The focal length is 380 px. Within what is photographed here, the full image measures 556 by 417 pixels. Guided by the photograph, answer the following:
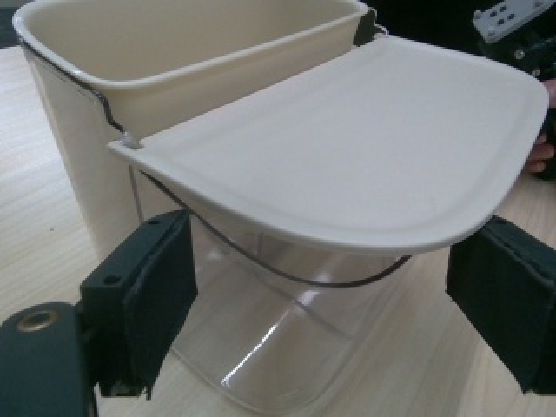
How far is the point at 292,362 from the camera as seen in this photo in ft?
0.628

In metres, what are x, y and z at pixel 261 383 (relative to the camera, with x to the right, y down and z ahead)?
(-0.008, 0.084, 0.182)

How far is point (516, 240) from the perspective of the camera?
3.08 inches

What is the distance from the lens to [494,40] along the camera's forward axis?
0.281 meters

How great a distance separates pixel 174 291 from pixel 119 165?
0.048 meters

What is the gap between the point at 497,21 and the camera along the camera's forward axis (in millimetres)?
283

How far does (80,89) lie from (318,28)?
0.333ft

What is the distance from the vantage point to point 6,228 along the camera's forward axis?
0.756 feet

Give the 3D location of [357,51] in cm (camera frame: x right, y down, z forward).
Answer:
(4.0, -7.9, 18.8)

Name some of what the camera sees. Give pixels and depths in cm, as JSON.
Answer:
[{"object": "lid", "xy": [351, 146], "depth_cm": 10.4}]

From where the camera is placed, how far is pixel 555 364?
2.68 inches

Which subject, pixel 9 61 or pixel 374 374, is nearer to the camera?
pixel 374 374

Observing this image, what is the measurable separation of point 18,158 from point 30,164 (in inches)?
0.45

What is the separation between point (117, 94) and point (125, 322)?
0.207 ft

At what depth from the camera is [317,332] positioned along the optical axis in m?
0.206

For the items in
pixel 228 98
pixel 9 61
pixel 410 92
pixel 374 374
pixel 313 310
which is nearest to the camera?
pixel 228 98

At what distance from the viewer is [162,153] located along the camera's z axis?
0.099m

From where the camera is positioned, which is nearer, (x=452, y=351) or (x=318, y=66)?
(x=318, y=66)
